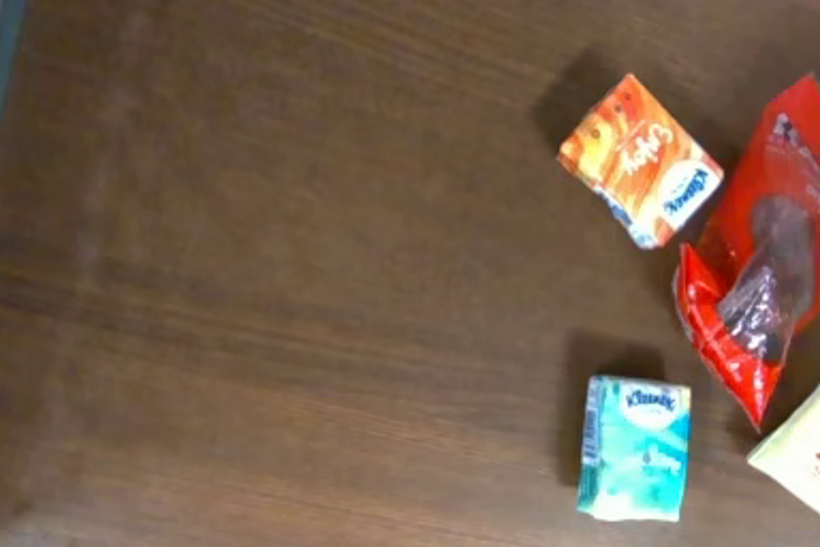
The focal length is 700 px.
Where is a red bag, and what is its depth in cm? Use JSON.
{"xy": [801, 227], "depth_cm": 36.8}
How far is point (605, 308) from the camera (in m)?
0.388
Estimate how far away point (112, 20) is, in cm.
32.6
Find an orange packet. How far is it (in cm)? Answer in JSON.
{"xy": [631, 154], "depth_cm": 35.1}
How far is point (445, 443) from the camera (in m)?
0.378
